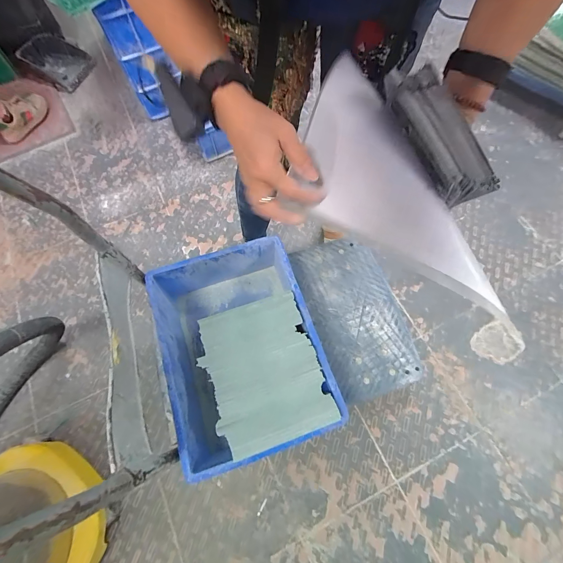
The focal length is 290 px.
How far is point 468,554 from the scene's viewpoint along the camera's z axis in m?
0.767

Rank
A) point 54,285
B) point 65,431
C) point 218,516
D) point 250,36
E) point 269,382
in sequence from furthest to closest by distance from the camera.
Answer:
1. point 54,285
2. point 65,431
3. point 218,516
4. point 269,382
5. point 250,36

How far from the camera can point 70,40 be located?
4.981ft

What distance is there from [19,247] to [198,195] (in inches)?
29.38

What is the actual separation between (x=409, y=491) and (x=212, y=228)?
42.65 inches

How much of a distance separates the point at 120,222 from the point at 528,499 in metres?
1.637

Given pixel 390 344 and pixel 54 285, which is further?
pixel 54 285

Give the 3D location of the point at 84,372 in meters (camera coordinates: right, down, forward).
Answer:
(-0.666, 0.306, 0.966)

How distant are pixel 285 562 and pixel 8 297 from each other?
1.290m

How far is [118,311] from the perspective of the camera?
578 mm

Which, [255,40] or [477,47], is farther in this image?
[255,40]

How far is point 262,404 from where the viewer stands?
57.8cm

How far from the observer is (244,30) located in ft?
1.417

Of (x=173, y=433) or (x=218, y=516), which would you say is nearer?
(x=173, y=433)

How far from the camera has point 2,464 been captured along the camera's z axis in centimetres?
80.3

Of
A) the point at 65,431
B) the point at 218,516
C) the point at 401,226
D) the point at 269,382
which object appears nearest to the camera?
the point at 401,226

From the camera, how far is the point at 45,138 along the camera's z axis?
1356 millimetres

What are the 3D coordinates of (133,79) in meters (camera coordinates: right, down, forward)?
(-0.603, -0.820, 1.166)

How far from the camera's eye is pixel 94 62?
1532mm

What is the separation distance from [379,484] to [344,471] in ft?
0.339

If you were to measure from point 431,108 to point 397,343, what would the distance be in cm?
66.4

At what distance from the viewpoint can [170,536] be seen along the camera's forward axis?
80.4 centimetres

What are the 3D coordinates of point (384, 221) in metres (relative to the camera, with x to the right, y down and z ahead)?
(0.107, -0.062, 0.296)
